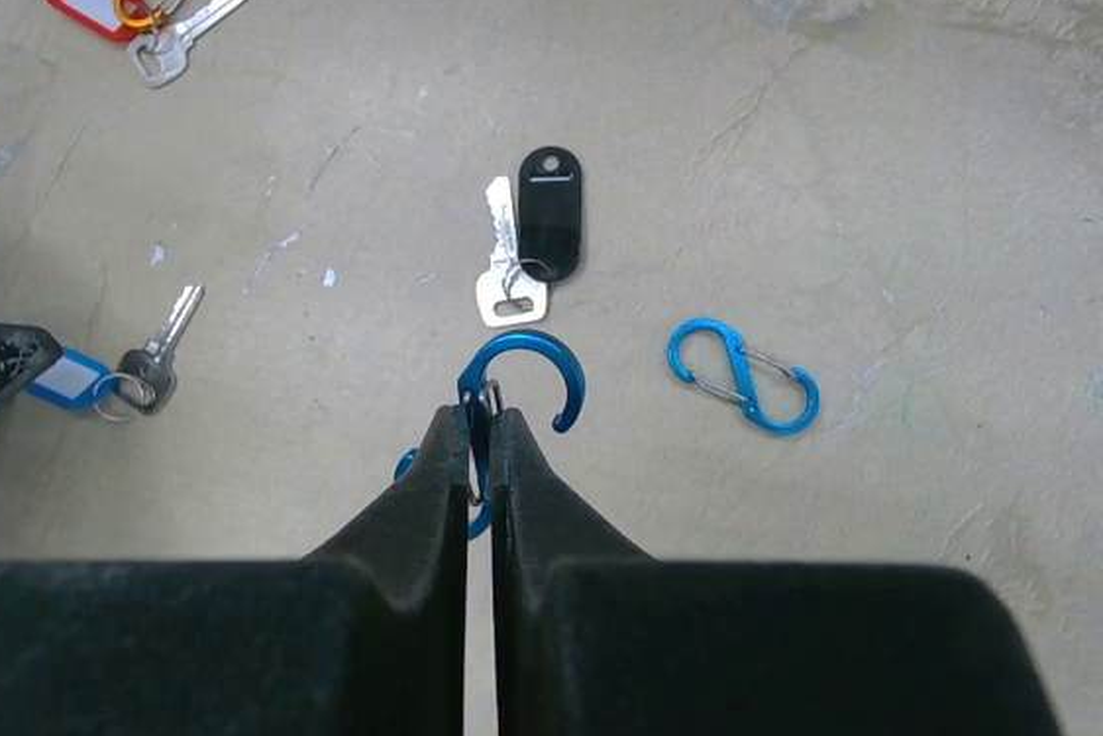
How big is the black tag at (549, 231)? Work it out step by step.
Real span ≈ 4.8 cm
Opposite edges: (549, 148), (549, 281)
Apparent span = 281 - 148 = 133 px
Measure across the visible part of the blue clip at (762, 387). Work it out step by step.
Real span ≈ 5.1 cm
Opposite edges: (674, 335), (813, 417)
Apparent span = sqrt((813 - 674)^2 + (417 - 335)^2) = 161 px
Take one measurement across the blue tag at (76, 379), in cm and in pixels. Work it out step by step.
Real span ≈ 2.2 cm
Opposite edges: (54, 403), (96, 359)
Apparent span = sqrt((96 - 54)^2 + (403 - 359)^2) = 61 px
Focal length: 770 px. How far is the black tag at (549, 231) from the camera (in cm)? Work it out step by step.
Distance from the camera = focal length * real span / apparent span = 770 * 4.8 / 133 = 27.8 cm
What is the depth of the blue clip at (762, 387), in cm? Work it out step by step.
Distance from the camera = focal length * real span / apparent span = 770 * 5.1 / 161 = 24.4 cm
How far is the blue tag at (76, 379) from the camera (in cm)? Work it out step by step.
Distance from the camera = focal length * real span / apparent span = 770 * 2.2 / 61 = 27.8 cm
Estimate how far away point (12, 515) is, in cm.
29.9
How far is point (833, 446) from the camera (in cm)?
25.0
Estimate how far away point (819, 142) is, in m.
0.258
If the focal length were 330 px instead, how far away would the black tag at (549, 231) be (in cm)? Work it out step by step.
Distance from the camera = focal length * real span / apparent span = 330 * 4.8 / 133 = 11.9 cm
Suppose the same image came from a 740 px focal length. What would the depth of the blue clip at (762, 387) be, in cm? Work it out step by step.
Distance from the camera = focal length * real span / apparent span = 740 * 5.1 / 161 = 23.4 cm
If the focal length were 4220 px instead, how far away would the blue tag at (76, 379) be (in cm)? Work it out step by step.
Distance from the camera = focal length * real span / apparent span = 4220 * 2.2 / 61 = 152.2 cm
